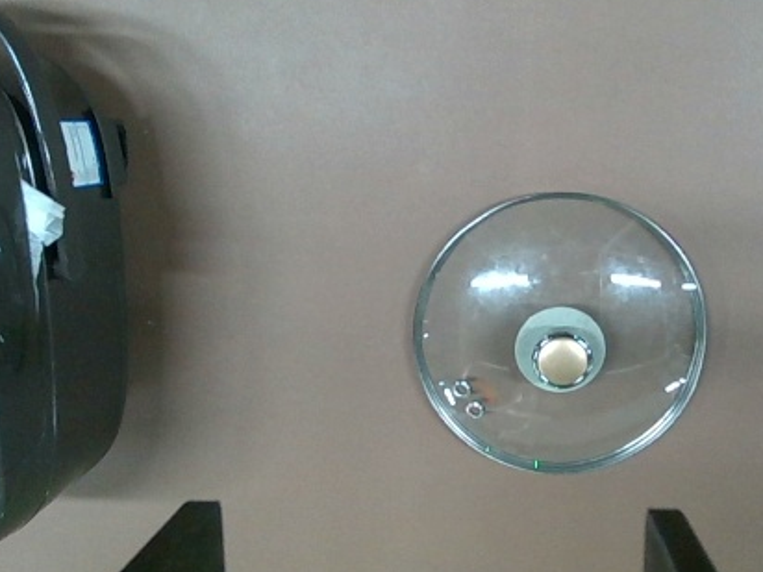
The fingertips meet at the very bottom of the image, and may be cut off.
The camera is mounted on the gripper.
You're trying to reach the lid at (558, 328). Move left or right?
Right.

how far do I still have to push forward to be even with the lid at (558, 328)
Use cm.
39.1 centimeters.

